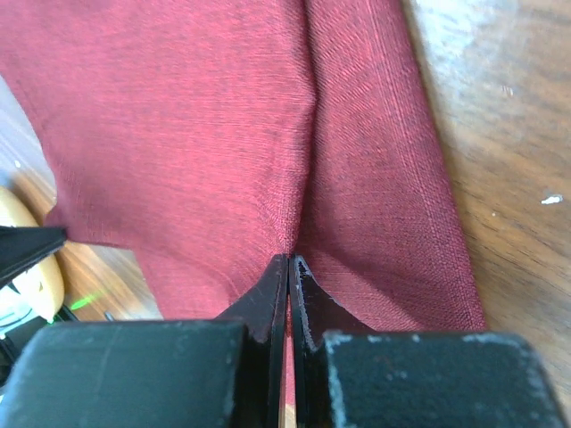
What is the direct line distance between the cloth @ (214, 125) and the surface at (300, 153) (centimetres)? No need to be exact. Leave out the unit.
5

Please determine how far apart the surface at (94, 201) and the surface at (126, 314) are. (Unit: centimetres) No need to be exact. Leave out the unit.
15

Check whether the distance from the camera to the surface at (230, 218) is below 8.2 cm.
no

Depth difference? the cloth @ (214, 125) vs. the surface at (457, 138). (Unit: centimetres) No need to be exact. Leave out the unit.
6

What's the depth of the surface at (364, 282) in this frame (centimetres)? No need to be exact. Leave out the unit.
15

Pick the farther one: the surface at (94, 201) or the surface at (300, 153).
surface at (94, 201)

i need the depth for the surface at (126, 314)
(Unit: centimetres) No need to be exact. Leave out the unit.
36

